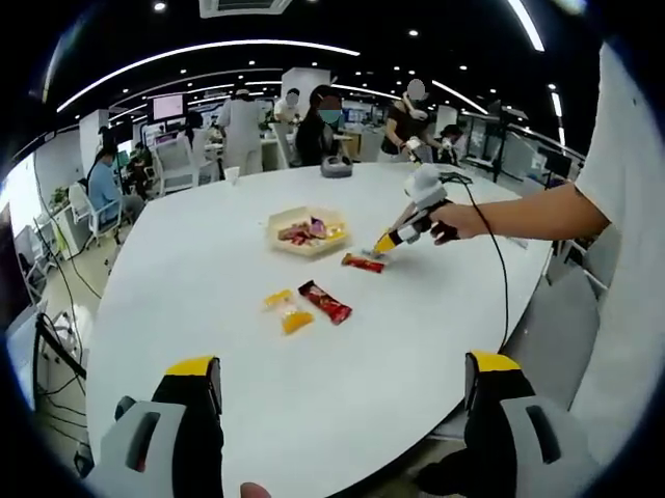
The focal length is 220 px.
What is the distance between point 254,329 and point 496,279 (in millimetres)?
650

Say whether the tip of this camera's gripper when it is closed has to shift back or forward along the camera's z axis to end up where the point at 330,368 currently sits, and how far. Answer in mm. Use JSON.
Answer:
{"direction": "forward", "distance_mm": 173}

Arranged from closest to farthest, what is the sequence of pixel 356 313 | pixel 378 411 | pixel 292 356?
1. pixel 378 411
2. pixel 292 356
3. pixel 356 313

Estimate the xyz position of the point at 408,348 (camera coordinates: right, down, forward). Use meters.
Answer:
(0.119, 0.158, 0.336)

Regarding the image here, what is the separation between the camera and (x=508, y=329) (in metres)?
0.359

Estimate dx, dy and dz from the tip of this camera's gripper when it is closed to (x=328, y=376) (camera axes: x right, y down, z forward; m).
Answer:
(-0.012, 0.126, 0.161)

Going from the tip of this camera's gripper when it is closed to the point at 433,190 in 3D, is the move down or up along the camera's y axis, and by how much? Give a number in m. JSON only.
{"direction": "up", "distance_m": 0.163}

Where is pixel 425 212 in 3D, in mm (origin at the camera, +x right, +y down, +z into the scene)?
(151, -74, 359)

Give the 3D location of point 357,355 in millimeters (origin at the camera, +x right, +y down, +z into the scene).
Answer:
(30, 159, 322)

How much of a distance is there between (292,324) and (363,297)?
0.159 m

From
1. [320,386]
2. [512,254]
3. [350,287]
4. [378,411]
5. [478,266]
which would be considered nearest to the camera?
[378,411]

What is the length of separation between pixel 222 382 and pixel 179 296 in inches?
9.98

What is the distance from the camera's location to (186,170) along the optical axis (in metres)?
1.671

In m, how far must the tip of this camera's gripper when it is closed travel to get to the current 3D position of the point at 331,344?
0.235

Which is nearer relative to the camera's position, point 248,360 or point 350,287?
point 248,360

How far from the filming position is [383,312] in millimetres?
413

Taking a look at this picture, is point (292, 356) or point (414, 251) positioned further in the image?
point (414, 251)

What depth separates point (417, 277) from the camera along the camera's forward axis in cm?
53.0

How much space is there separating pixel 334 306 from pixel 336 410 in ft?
0.649

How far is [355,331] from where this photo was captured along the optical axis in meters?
0.368

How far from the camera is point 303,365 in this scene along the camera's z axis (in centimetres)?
29.8

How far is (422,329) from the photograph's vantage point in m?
0.375

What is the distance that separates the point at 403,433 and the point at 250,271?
463mm

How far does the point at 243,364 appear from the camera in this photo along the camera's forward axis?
283mm

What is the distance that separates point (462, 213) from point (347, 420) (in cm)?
35.5

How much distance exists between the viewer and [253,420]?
206 millimetres

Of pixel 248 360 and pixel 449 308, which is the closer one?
pixel 248 360
